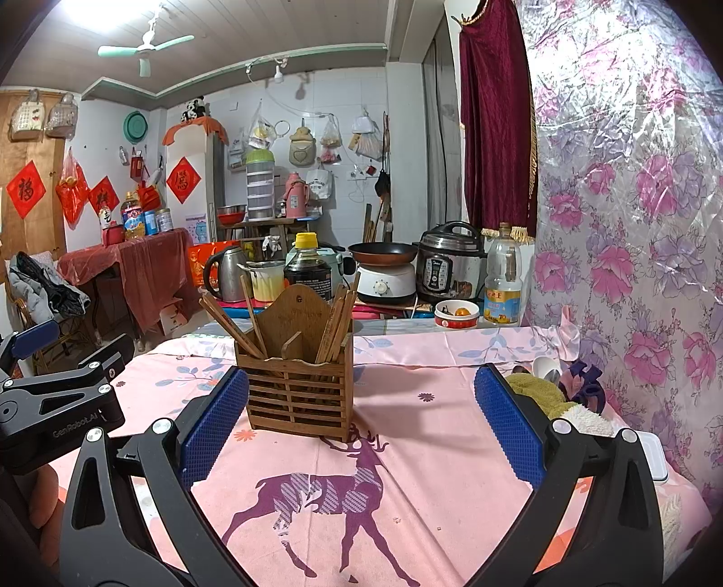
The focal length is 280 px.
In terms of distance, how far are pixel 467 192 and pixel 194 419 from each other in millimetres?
1162

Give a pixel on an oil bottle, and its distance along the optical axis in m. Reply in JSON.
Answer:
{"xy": [502, 280], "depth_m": 0.681}

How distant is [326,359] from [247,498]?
0.622ft

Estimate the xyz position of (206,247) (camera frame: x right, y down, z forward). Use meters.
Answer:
(-1.217, -0.325, 1.911)

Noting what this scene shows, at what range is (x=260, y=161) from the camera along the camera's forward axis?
195.9 cm

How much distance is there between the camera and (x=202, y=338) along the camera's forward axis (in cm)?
63.0

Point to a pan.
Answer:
[383,252]

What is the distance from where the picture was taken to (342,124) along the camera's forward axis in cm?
217.9

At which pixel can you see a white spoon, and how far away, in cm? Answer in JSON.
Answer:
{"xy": [545, 367], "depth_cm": 41.7}

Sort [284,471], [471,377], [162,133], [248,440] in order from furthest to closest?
[162,133]
[471,377]
[248,440]
[284,471]

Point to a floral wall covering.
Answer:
(633, 225)

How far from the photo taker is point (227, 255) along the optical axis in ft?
3.38

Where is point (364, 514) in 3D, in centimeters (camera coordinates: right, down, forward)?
(0.2, 22.0, 20.6)

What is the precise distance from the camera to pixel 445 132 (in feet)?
6.66

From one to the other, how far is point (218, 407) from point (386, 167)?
245.4 cm

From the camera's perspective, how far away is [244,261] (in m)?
1.05

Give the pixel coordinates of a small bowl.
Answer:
(457, 313)

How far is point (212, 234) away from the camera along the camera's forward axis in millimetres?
2224

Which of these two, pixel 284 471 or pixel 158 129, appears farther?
pixel 158 129

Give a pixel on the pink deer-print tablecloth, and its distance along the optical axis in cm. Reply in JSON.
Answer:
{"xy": [429, 451], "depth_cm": 29.2}

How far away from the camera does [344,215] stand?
2.45m

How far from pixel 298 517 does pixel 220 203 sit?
2.70m

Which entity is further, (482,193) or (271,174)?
(271,174)
